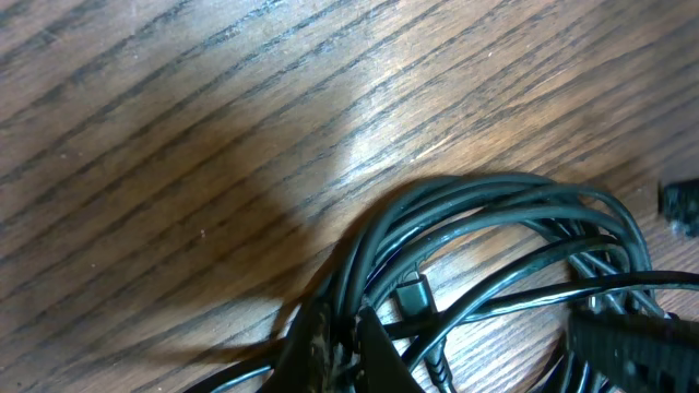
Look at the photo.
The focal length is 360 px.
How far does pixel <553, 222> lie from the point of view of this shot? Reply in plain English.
Roughly 117 millimetres.
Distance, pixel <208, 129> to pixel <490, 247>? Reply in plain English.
My estimate is 93 millimetres.
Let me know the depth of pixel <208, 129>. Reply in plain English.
Approximately 86 millimetres.
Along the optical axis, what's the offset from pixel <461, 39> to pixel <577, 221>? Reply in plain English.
Roughly 21 millimetres farther from the camera.
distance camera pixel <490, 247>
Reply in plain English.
Somewhere near 117 millimetres.
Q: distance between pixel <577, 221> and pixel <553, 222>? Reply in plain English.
About 9 millimetres apart.
